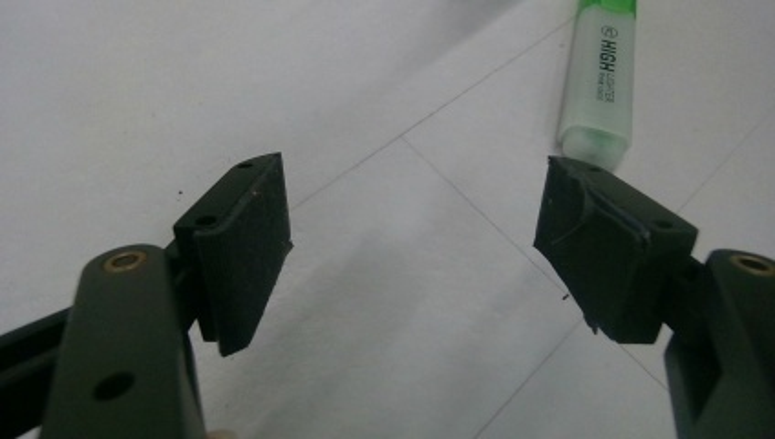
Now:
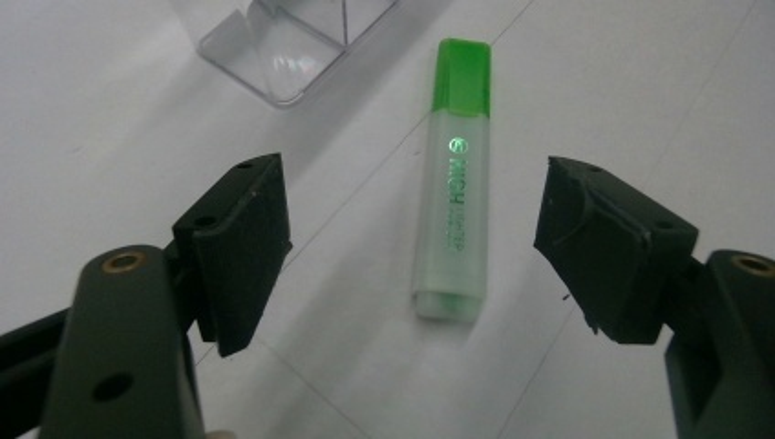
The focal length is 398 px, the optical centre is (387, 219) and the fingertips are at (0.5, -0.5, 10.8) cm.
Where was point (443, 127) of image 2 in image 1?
[593, 19]
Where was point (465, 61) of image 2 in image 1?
out of view
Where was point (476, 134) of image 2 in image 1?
[625, 27]
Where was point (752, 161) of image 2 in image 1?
out of view
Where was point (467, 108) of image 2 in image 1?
[618, 5]
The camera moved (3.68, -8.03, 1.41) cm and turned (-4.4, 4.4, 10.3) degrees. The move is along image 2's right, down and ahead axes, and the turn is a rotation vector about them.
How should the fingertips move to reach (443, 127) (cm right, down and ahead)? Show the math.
Same point in image 1: (593, 19)
Lens distortion: small
Without the rotation = (593, 19) rotated by (4.4, -4.4, -10.3) degrees = (522, -45)
Parallax in y = -45 - 127 = -172 px
Pixels from centre = -45 - 219 = -264 px
Depth = (focal length * move down - pixels from centre * move ahead) / parallax = (398 * (-8.03) - (-264) * 1.41) / (-172) = (-3195.94 - (-372.24)) / (-172) = -2823.7 / (-172) = 16.4 cm
Right of the camera = (x - centre x) * depth / focal length = (443 - 387) * 16.4 / 398 = 2.3 cm
Down from the camera = (y - centre y) * depth / focal length = (127 - 219) * 16.4 / 398 = -3.8 cm
From the fingertips = (right, down, depth) - fingertips = (2.3, -3.8, 16.4) - (0.5, -0.5, 10.8) = (1.8, -3.3, 5.6) cm
Between the fingers? no
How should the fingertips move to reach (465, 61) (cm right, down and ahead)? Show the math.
Same point in image 1: out of view, so can't triangulate
Estimated depth: about 16.8 cm
Right of the camera = (x - centre x) * depth / focal length = (465 - 387) * 16.8 / 398 = 3.3 cm
Down from the camera = (y - centre y) * depth / focal length = (61 - 219) * 16.8 / 398 = -6.7 cm
From the fingertips = (right, down, depth) - fingertips = (3.3, -6.7, 16.8) - (0.5, -0.5, 10.8) = (2.8, -6.2, 6.0) cm
Between the fingers? no
